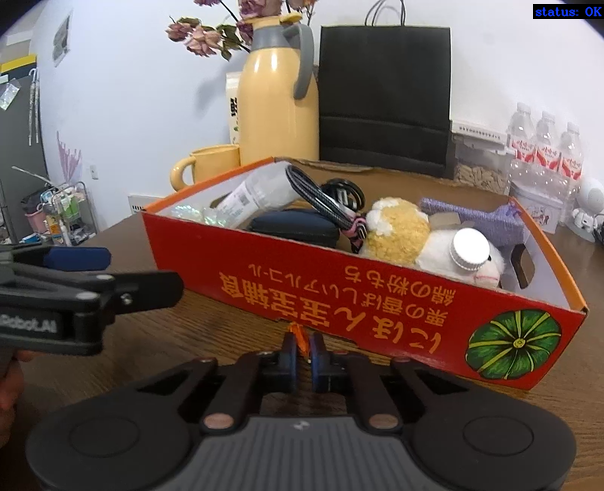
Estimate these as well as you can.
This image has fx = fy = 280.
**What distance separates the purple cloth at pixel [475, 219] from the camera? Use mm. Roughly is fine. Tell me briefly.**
Looks like 186 millimetres.

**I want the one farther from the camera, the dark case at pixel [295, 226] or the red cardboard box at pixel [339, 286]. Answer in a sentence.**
The dark case is more distant.

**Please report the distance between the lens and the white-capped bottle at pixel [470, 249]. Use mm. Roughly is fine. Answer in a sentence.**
The depth is 165 millimetres.

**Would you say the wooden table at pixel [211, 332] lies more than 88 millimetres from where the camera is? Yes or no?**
yes

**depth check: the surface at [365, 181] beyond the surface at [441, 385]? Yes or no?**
yes

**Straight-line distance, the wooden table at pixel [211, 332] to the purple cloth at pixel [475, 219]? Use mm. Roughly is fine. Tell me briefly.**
About 216 millimetres.

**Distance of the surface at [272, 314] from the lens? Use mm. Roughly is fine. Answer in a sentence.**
The camera is 193 millimetres from the surface at [272, 314].

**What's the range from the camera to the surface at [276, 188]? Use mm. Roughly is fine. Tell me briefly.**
Roughly 250 millimetres from the viewpoint.

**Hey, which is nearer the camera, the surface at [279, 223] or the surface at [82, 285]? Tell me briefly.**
the surface at [82, 285]

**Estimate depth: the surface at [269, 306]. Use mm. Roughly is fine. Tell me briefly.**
190 millimetres, roughly.

